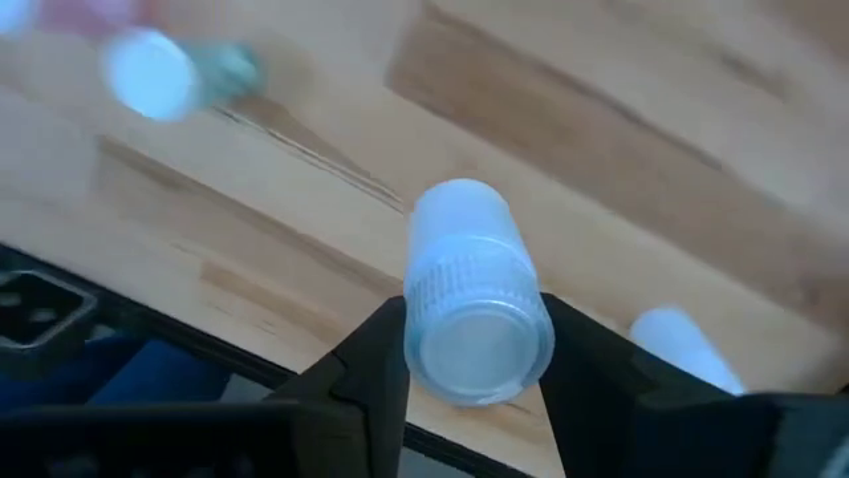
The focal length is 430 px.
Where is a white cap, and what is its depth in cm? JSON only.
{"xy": [479, 340], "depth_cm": 8.5}
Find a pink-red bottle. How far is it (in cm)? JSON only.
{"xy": [93, 19], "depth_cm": 19.3}
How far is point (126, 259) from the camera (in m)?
0.24
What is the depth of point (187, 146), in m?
0.21
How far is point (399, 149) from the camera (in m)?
0.21
